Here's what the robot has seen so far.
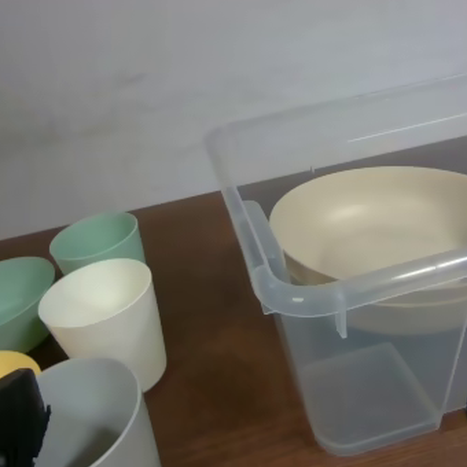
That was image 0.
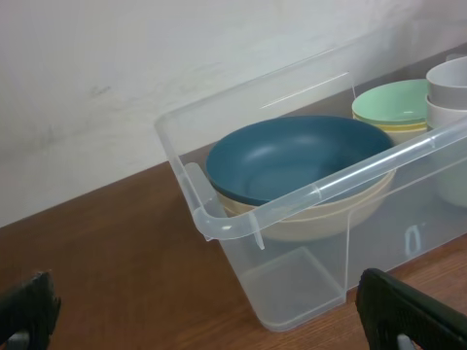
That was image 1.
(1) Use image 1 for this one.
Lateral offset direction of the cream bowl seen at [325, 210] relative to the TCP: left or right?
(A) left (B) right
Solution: B
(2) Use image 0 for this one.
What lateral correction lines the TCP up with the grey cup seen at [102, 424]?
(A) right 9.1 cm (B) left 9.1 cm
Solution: B
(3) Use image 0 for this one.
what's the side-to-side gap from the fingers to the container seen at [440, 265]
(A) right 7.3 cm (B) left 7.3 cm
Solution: A
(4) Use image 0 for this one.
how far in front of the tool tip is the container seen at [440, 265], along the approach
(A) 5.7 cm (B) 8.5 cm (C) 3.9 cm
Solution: B
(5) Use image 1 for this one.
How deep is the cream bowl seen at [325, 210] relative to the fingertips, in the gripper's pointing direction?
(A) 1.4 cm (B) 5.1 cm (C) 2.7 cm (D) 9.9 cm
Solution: D
